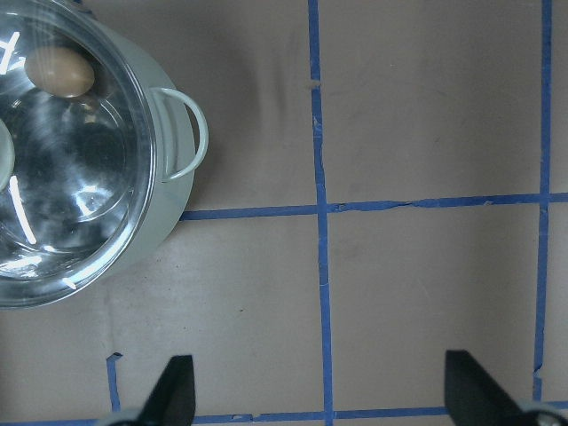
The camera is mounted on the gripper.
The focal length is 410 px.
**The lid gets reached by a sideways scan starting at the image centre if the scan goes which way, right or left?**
left

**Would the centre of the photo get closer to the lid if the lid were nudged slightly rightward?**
yes

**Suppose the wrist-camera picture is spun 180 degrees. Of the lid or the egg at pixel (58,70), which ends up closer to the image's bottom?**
the egg

